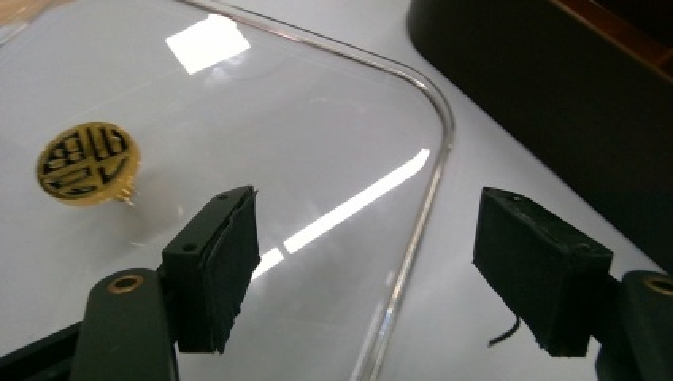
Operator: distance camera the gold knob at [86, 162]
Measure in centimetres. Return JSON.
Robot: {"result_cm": 12.2}
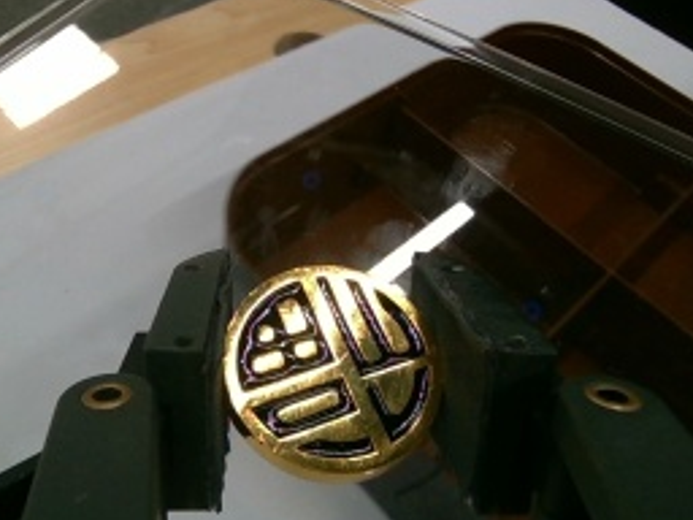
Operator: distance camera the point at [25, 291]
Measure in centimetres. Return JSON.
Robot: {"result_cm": 25.4}
